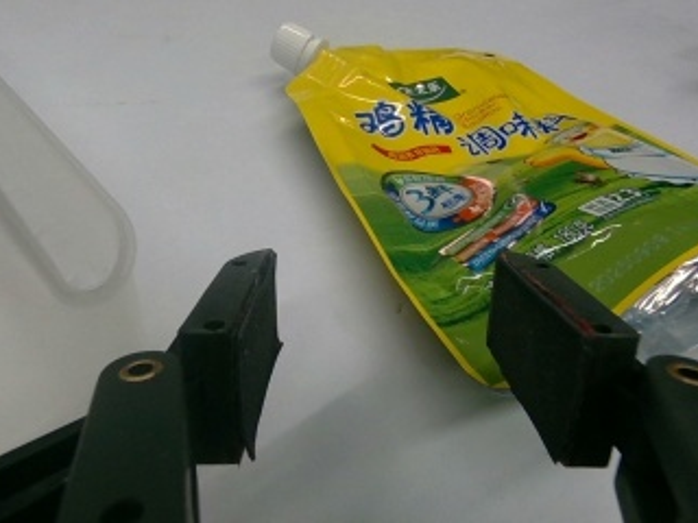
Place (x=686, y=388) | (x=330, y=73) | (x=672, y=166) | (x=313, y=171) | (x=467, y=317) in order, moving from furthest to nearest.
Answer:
1. (x=330, y=73)
2. (x=313, y=171)
3. (x=672, y=166)
4. (x=467, y=317)
5. (x=686, y=388)

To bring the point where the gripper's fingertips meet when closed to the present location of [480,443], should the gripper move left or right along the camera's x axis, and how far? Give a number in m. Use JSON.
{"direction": "right", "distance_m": 0.027}

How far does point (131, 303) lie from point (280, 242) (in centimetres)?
5.1

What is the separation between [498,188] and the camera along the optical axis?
167mm

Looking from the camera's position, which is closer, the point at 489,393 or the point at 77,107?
the point at 489,393

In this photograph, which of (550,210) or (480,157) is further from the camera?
(480,157)

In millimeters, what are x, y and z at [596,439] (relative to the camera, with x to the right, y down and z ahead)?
(38, 27, 72)

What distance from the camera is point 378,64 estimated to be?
0.24 meters

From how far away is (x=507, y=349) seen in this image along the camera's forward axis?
9.2 centimetres

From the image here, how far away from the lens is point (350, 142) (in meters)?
0.18

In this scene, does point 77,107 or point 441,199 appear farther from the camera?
point 77,107

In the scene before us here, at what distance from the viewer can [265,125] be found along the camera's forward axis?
0.21m

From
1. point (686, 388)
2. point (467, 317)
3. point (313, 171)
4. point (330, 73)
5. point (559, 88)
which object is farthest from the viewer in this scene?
point (559, 88)

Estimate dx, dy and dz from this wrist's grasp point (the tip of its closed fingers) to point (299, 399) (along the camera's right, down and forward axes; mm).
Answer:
(-20, 29, 12)

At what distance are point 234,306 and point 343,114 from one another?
0.14m

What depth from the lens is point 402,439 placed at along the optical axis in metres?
0.12

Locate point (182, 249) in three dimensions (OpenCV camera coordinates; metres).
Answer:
(-0.056, -0.004, 0.158)

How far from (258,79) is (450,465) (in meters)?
0.20

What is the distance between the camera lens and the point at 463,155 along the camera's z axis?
20.3 centimetres

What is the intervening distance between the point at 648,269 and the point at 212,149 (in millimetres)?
162

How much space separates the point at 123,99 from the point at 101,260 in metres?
0.10

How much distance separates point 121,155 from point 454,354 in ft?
0.52

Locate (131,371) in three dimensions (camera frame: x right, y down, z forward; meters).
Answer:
(-0.031, 0.016, 0.066)

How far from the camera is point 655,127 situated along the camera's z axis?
0.796ft

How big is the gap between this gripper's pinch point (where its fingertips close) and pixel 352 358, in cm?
3.0

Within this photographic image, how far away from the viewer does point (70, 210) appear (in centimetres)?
16.6

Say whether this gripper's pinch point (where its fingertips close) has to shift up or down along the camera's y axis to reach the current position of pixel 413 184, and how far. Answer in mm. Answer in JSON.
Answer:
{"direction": "up", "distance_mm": 37}
